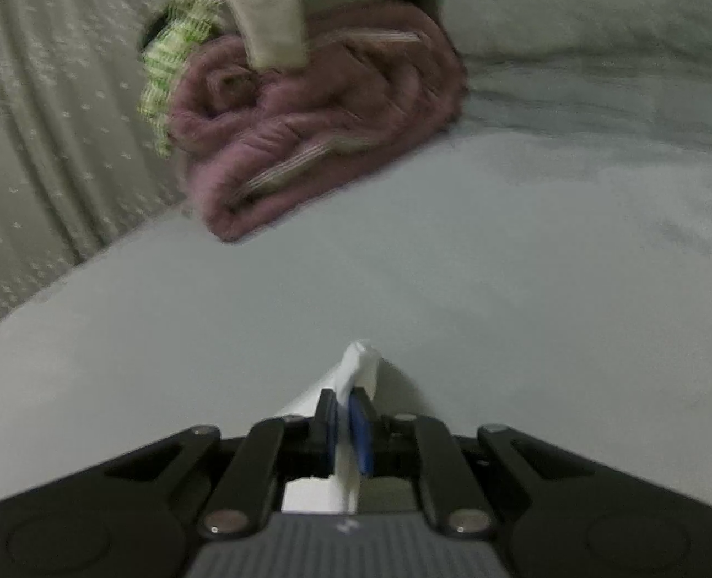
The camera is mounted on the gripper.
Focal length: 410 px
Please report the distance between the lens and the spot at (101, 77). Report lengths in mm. 1665
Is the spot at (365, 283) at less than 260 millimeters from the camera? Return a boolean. false
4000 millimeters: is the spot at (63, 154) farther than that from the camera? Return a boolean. false
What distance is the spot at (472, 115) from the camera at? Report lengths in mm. 671
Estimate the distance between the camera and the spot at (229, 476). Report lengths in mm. 68
